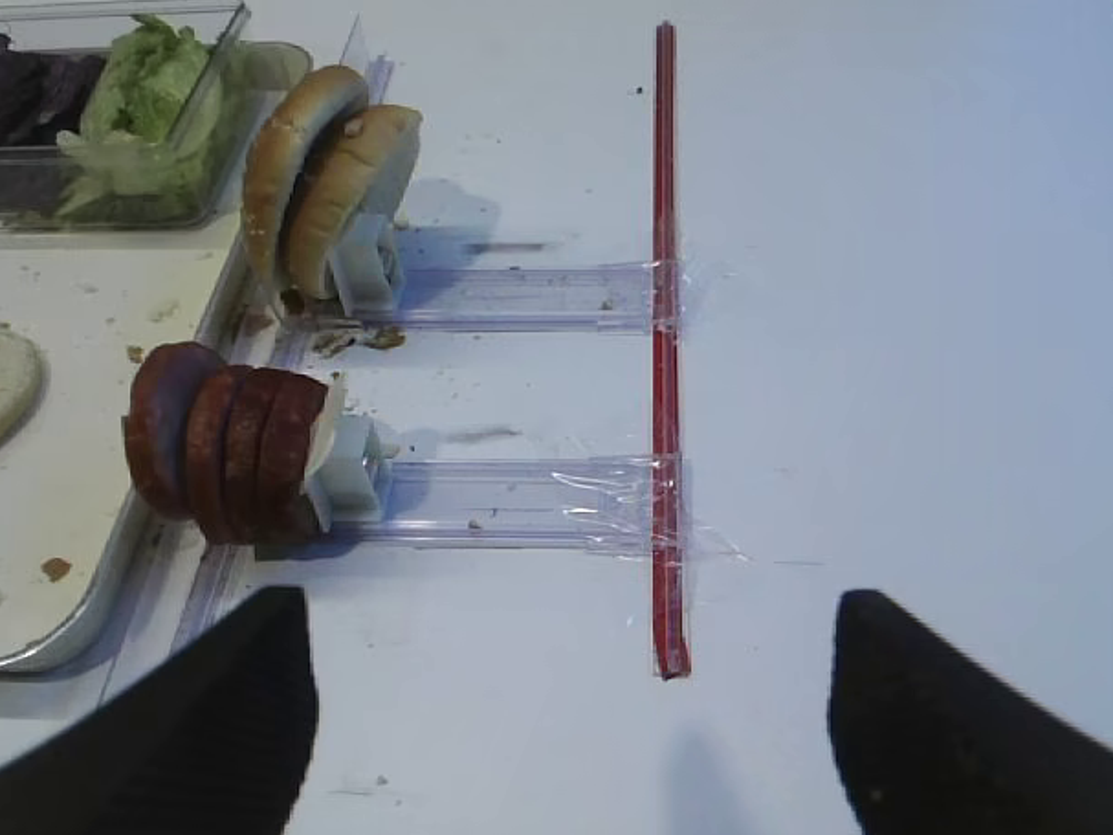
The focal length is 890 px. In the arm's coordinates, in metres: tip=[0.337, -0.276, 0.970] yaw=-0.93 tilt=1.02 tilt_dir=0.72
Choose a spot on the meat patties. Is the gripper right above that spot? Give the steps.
Meat patties: at (219, 452)
Going straight down, the gripper lands: below the picture
Error right in the picture: about -0.130 m
Error up in the picture: about 0.119 m
Picture right, in the arm's axes = (cos(yaw), sin(yaw)) = (cos(-0.93), sin(-0.93)) = (0.598, -0.802)
Picture up, in the arm's axes = (-sin(yaw), cos(yaw)) = (0.802, 0.598)
Move = error right * picture right + error up * picture up = -0.130 * (0.598, -0.802) + 0.119 * (0.802, 0.598) = (0.018, 0.175) m
Target = tip + move = (0.337, -0.276) + (0.018, 0.175) = (0.355, -0.101) m
Distance to move = sqrt(0.018^2 + 0.175^2) = 0.176 m
Lined up (within 0.02 m)? 0.176 >= 0.02, so no
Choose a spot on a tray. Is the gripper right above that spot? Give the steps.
Tray: at (92, 604)
Going straight down, the gripper lands: below the picture
Error right in the picture: about -0.178 m
Error up in the picture: about 0.083 m
Picture right, in the arm's axes = (cos(yaw), sin(yaw)) = (cos(-0.93), sin(-0.93)) = (0.598, -0.802)
Picture up, in the arm's axes = (-sin(yaw), cos(yaw)) = (0.802, 0.598)
Move = error right * picture right + error up * picture up = -0.178 * (0.598, -0.802) + 0.083 * (0.802, 0.598) = (-0.040, 0.192) m
Target = tip + move = (0.337, -0.276) + (-0.040, 0.192) = (0.297, -0.084) m
Distance to move = sqrt((-0.040)^2 + 0.192^2) = 0.196 m
Lined up (within 0.02 m)? 0.196 >= 0.02, so no
